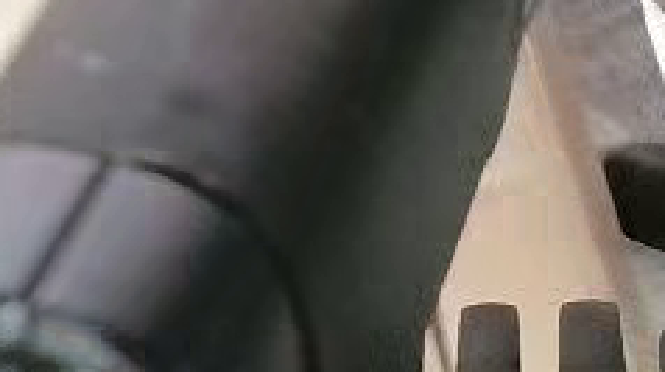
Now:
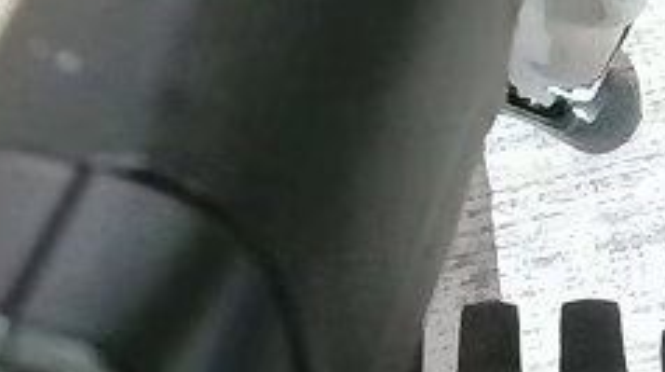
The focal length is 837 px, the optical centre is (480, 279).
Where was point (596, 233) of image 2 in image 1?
out of view
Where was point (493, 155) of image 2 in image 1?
out of view
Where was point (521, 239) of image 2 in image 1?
out of view
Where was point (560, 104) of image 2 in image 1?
out of view
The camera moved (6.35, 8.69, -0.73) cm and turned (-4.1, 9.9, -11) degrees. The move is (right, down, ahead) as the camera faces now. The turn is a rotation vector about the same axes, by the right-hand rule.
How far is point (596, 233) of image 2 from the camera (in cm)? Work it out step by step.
Match in image 1: out of view, so can't triangulate
Estimated depth ~ 57.4 cm
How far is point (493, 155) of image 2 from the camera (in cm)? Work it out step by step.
Match in image 1: out of view, so can't triangulate
Estimated depth ~ 58.2 cm
